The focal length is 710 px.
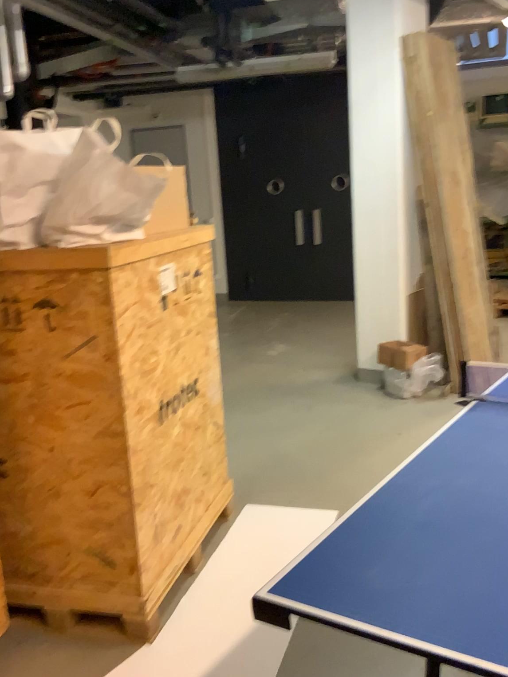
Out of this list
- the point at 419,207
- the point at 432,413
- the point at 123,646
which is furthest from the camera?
the point at 419,207

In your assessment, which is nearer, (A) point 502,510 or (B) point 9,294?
(A) point 502,510

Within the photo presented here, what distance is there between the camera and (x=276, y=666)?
230cm

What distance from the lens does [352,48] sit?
493 centimetres

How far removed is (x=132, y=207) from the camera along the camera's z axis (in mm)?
2227

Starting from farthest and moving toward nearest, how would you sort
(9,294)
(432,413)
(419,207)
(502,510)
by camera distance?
(419,207) → (432,413) → (9,294) → (502,510)

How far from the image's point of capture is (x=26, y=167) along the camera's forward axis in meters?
2.24

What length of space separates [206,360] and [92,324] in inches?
35.1

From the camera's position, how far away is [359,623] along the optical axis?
1287 mm

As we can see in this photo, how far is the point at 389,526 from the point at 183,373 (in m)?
1.43

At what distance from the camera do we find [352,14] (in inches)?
193

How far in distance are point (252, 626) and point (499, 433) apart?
110cm

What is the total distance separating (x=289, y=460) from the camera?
4.05 metres

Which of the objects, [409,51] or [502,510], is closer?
[502,510]

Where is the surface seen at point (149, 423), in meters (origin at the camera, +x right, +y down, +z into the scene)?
(-0.38, 0.31, 2.59)

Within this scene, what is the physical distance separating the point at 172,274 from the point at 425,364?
2.61 metres

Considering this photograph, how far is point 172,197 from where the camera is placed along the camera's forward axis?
2821mm

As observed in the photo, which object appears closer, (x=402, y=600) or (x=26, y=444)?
(x=402, y=600)

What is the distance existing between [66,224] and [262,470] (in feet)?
6.97

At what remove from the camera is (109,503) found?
7.91ft

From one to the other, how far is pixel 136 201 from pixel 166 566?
4.70 feet

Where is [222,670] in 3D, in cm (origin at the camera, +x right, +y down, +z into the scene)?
(-10, 107, 231)

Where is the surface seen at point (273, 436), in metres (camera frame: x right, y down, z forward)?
(0.12, 0.62, 4.43)
